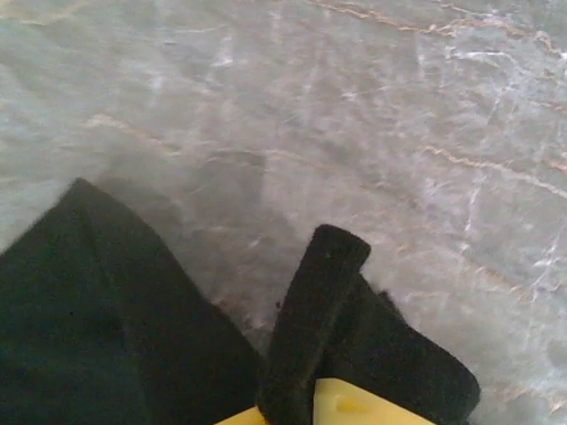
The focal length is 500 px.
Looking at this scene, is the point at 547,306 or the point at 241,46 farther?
the point at 547,306

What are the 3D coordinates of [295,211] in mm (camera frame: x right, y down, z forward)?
(5, 0, 197)

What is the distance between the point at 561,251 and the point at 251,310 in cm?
13.4

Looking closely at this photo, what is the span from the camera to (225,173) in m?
0.193

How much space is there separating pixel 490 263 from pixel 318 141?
0.089m

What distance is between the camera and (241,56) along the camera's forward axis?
192 millimetres

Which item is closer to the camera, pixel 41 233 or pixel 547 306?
pixel 41 233

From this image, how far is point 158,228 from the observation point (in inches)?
7.56

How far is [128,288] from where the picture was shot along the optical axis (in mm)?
183

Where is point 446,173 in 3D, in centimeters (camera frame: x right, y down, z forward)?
(6.6, -1.6, 20.3)

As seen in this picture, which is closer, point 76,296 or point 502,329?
point 76,296

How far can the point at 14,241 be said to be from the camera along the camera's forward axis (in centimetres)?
18.7

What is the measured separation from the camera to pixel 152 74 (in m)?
0.188

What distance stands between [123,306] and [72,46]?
0.096 meters

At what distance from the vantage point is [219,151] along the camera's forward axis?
19.3cm

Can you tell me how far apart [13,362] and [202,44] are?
13.7cm

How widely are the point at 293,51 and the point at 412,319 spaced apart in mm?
117

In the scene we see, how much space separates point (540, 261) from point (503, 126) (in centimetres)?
6.0

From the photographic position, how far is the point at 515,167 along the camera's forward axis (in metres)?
0.207

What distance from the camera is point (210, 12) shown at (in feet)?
0.621

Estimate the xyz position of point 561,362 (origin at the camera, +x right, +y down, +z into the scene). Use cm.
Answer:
(12.2, 6.6, 21.4)
